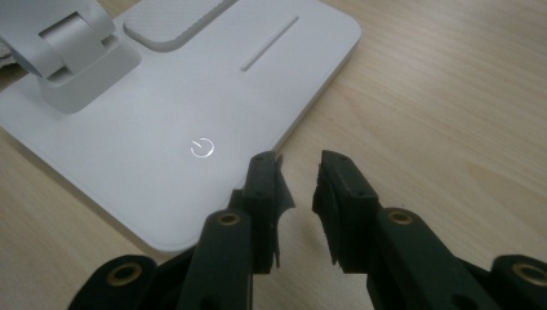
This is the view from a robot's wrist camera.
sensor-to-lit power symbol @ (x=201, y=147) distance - 12.6 centimetres
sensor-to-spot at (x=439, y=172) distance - 14.1 centimetres
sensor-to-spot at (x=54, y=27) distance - 11.2 centimetres
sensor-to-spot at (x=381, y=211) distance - 7.1 centimetres
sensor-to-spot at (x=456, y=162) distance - 14.4 centimetres
